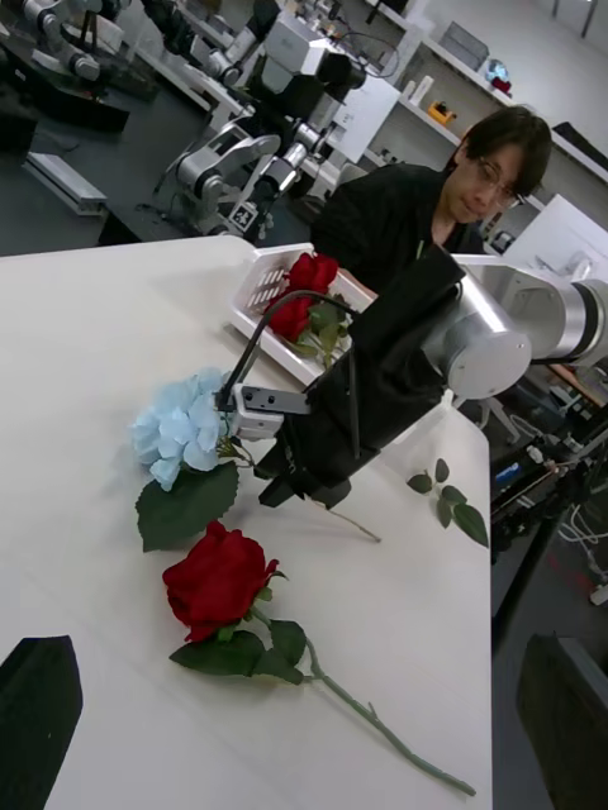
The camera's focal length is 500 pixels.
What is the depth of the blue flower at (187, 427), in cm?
46.3
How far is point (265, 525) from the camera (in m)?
0.502
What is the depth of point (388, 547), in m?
0.592
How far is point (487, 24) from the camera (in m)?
4.633
